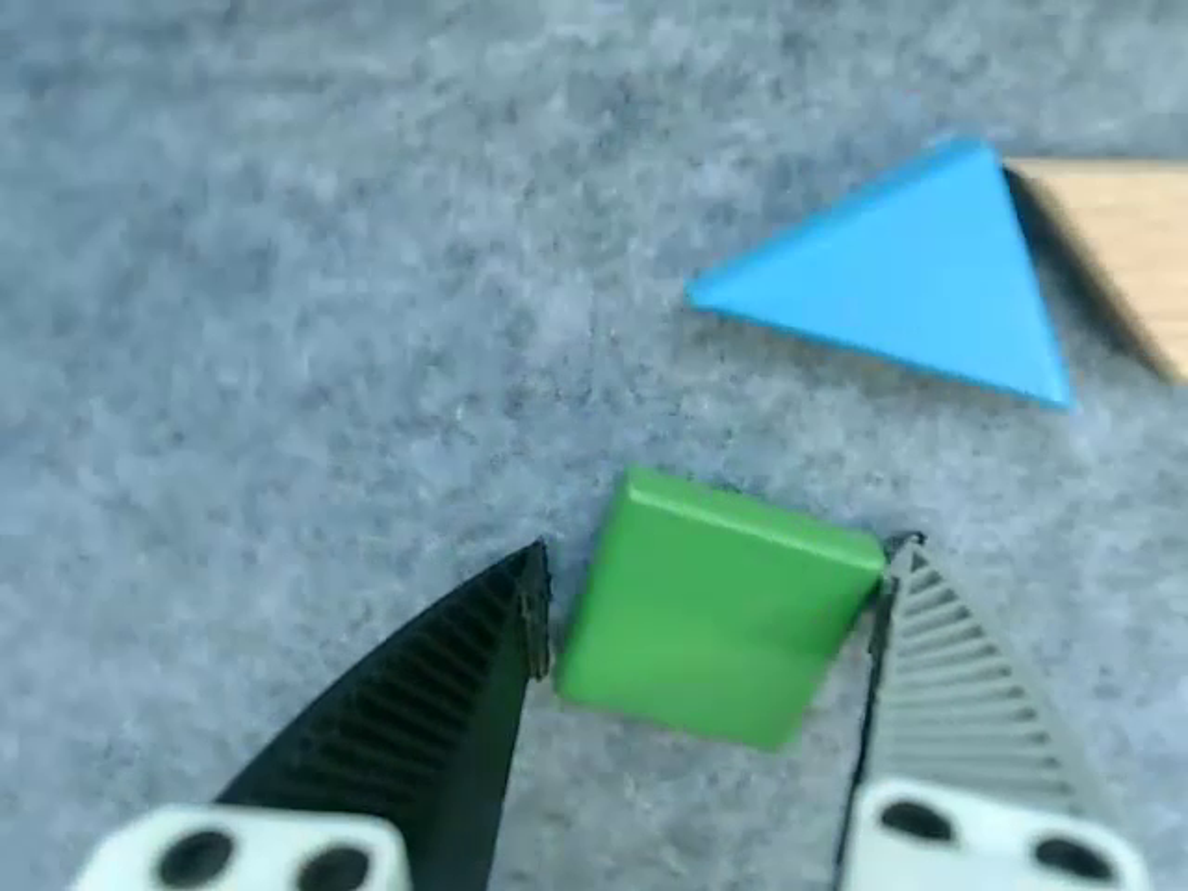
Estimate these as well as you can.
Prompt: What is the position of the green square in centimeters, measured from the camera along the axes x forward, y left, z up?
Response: (10.7, -1.7, -1.9)

